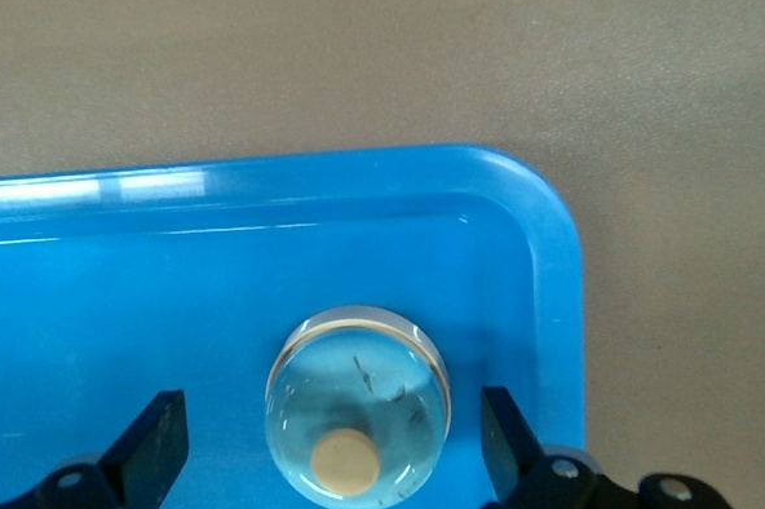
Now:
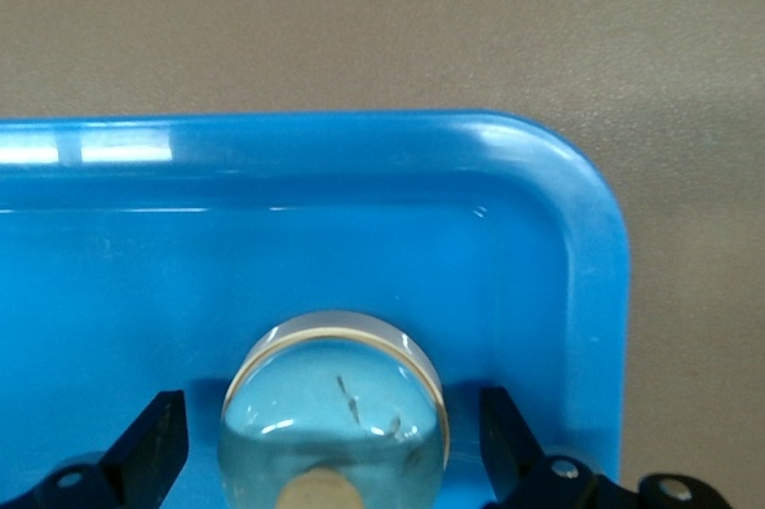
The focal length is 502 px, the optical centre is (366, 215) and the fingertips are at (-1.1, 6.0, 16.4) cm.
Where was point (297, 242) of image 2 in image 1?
[319, 251]
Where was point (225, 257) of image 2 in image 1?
[260, 267]
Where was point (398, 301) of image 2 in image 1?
[403, 295]
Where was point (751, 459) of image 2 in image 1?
[711, 418]
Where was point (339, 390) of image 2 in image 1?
[356, 368]
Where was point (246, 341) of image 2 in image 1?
[282, 332]
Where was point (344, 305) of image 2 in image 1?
[359, 300]
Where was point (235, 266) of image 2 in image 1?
[269, 274]
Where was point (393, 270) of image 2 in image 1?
[397, 269]
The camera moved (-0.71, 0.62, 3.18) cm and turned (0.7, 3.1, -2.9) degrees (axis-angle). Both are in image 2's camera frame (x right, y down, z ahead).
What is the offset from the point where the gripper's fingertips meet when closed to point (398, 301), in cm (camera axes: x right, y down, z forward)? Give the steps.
Match in image 1: (403, 295)
Lens distortion: small
Without the rotation = (403, 295) rotated by (-0.7, -3.1, 2.9) degrees = (372, 302)
Shift in x = 372 - 398 = -26 px
Pixels from centre = 372 - 366 = 6 px
Depth = (focal length * move right - pixels from centre * move ahead) / shift = (502 * (-0.71) - 6 * 3.18) / (-26) = (-356.42 - 19.08) / (-26) = -375.5 / (-26) = 14.4 cm
Right of the camera = (x - centre x) * depth / focal length = (398 - 366) * 14.4 / 502 = 0.9 cm
Down from the camera = (y - centre y) * depth / focal length = (301 - 215) * 14.4 / 502 = 2.5 cm
From the fingertips = (right, down, depth) - fingertips = (0.9, 2.5, 14.4) - (-1.1, 6.0, 16.4) = (2.0, -3.5, -2.0) cm
Between the fingers? no
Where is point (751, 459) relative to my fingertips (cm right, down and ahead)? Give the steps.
Match in image 1: (711, 418)
Lens distortion: small
Without the rotation = (711, 418) rotated by (-0.7, -3.1, 2.9) degrees = (664, 434)
Shift in x = 664 - 751 = -87 px
Pixels from centre = 664 - 366 = 298 px
Depth = (focal length * move right - pixels from centre * move ahead) / shift = (502 * (-0.71) - 298 * 3.18) / (-87) = (-356.42 - 947.64) / (-87) = -1304.06 / (-87) = 15.0 cm
Right of the camera ≈ 11.7 cm
Down from the camera ≈ 7.3 cm
From the fingertips = (right, down, depth) - fingertips = (11.7, 7.3, 15.0) - (-1.1, 6.0, 16.4) = (12.8, 1.3, -1.4) cm
Between the fingers? no
